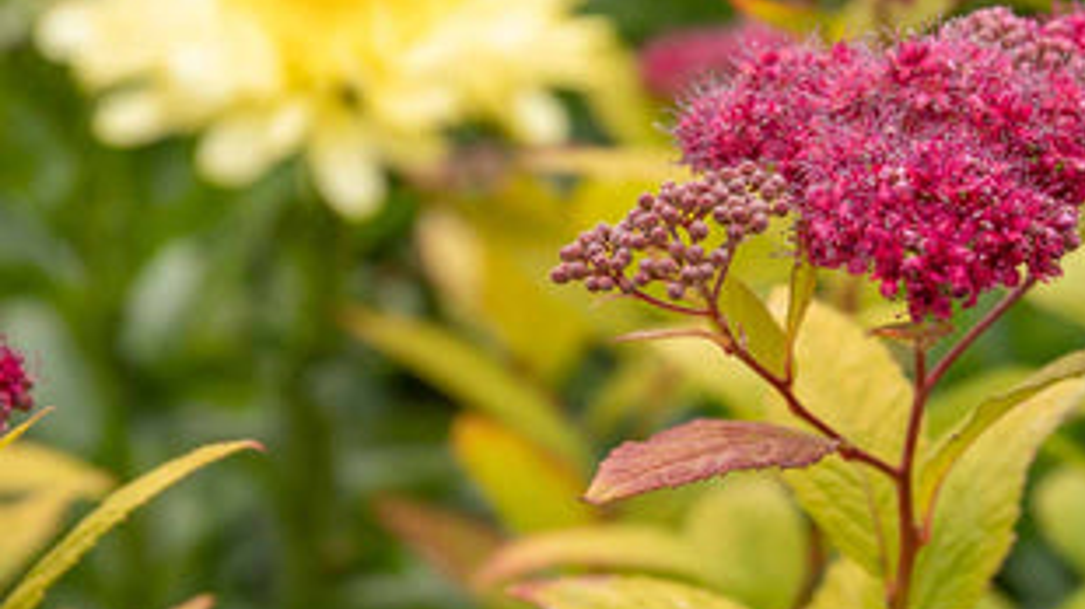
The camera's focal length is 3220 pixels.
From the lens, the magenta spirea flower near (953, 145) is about 34 cm away.
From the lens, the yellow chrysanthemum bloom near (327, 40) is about 55 cm away.
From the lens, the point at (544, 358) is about 57 cm away.
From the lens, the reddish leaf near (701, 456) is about 34 cm away.
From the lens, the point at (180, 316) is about 60 cm away.
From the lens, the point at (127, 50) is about 54 cm away.
